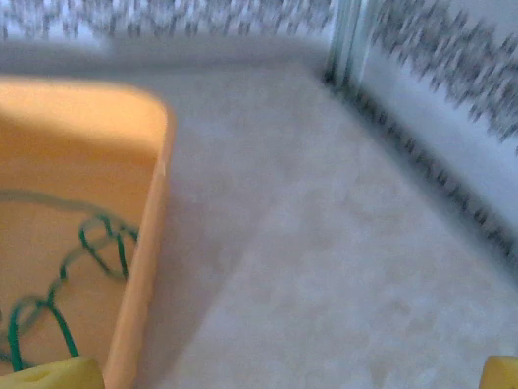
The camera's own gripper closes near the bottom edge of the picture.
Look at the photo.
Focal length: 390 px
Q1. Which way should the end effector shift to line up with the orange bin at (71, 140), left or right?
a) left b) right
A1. a

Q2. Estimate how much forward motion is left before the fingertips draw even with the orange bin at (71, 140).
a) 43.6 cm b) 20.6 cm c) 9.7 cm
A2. b

